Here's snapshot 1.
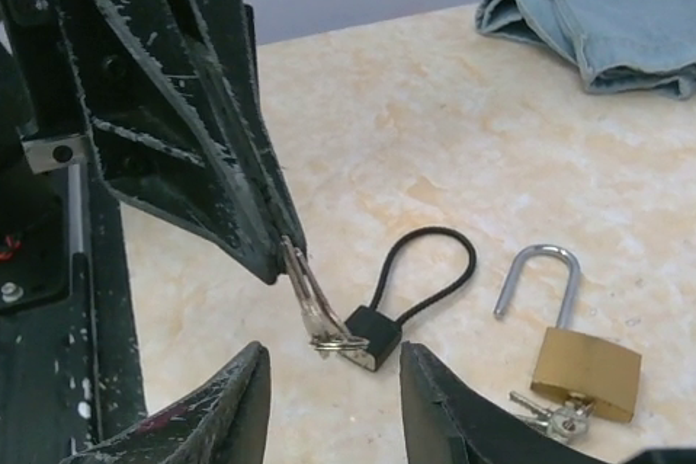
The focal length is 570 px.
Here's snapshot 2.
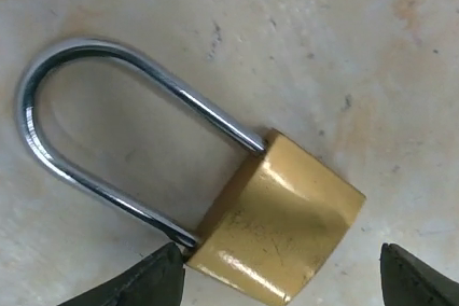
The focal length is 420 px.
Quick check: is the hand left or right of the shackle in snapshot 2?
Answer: Right
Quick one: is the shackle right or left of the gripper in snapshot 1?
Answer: Right
